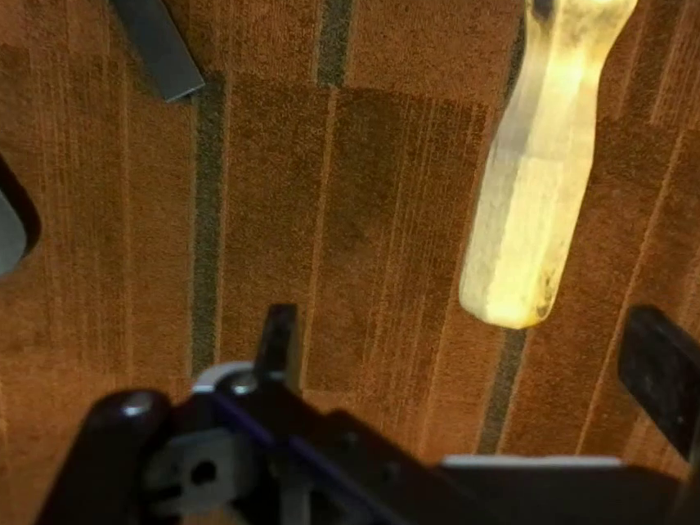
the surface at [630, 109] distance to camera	1.04 m.
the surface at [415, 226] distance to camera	1.11 m.
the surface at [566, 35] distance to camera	0.18 m.
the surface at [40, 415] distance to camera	1.24 m.
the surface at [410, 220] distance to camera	1.10 m.
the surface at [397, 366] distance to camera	1.23 m.
